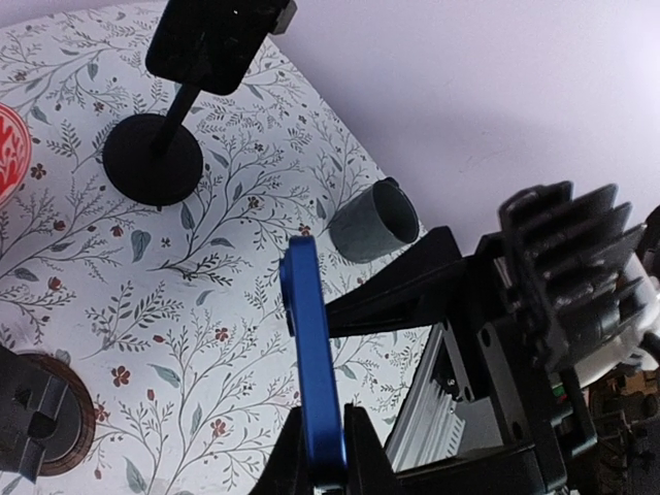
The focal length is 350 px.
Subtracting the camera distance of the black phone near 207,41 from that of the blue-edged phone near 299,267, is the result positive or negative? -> Negative.
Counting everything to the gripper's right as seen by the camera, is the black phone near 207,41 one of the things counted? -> No.
